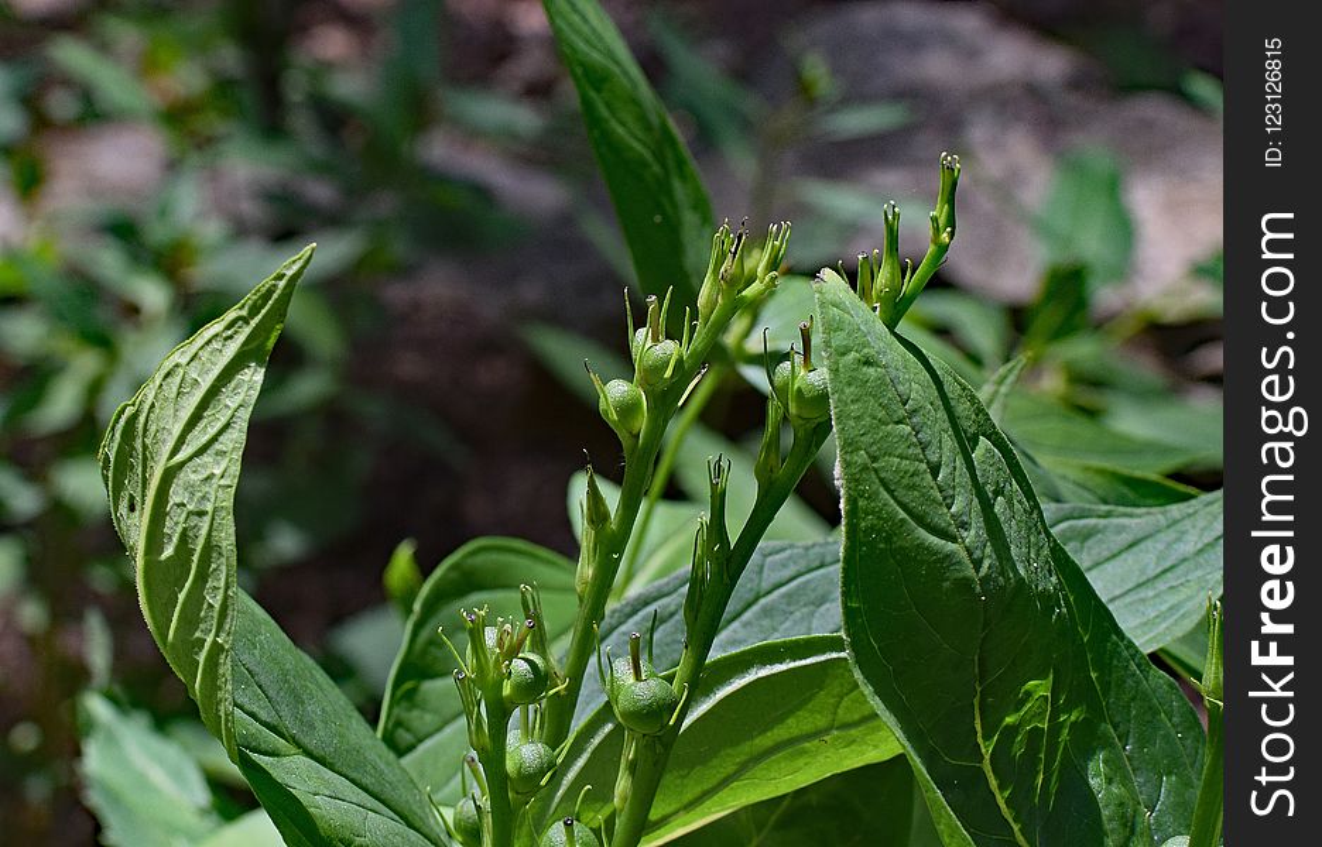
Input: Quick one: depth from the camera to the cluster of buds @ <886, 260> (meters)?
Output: Close to 0.244 metres.
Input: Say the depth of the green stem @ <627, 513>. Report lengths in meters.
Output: 0.246 metres.
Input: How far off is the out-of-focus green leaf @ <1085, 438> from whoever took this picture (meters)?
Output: Roughly 0.409 metres from the viewpoint.
